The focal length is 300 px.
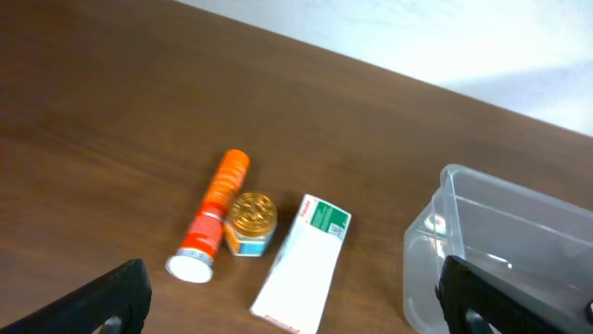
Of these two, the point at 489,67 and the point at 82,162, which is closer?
the point at 82,162

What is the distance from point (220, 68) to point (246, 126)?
0.458 ft

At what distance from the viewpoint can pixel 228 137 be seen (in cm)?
37.7

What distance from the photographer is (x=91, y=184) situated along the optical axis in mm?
291

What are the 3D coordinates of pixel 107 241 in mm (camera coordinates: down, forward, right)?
(64, 259, -166)

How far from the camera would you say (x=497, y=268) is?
33.5cm

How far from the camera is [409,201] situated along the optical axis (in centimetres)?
37.5

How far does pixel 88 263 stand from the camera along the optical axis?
0.800ft

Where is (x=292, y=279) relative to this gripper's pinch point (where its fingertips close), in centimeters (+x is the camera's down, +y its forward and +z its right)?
(5.7, 15.0, -0.4)

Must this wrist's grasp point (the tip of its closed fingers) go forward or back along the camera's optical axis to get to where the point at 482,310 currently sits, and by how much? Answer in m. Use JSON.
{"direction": "back", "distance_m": 0.020}

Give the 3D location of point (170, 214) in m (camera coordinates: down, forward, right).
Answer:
(0.045, 0.290, -0.123)

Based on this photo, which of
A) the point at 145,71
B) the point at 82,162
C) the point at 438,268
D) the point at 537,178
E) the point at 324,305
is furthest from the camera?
the point at 537,178

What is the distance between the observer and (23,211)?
0.260 metres

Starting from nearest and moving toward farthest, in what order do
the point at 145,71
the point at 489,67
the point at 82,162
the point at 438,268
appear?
the point at 438,268, the point at 82,162, the point at 145,71, the point at 489,67

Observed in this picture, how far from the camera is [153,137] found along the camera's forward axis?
0.349 meters

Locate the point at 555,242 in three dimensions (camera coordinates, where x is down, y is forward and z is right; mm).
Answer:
(77, 306, 264)

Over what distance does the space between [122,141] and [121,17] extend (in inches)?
12.17

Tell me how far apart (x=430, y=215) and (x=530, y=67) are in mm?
474

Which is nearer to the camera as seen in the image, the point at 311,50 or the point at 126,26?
the point at 126,26

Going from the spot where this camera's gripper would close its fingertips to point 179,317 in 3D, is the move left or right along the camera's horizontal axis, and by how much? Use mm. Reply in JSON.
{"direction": "left", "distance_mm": 92}

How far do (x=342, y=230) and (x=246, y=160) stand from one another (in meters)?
0.125

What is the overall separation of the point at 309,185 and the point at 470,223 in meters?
0.177

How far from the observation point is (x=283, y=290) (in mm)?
238

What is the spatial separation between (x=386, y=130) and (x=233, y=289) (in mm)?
328

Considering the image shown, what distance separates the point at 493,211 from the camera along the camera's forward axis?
297 millimetres

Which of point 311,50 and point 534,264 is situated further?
point 311,50

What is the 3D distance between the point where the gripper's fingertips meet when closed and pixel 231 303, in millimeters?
181
